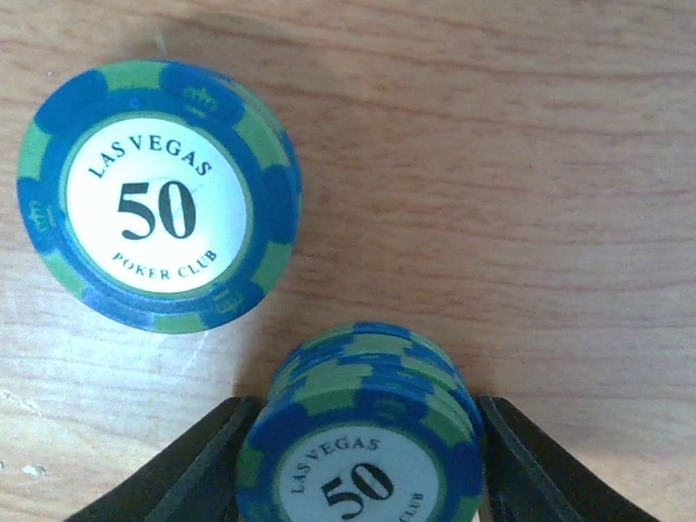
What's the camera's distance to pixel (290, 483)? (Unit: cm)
7.5 centimeters
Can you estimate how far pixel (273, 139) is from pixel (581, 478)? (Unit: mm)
60 millimeters
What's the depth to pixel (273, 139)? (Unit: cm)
6.5 centimeters
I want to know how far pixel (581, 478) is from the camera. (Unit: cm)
6.0 centimeters
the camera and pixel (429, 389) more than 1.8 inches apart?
Yes
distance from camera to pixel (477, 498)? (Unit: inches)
3.0 inches
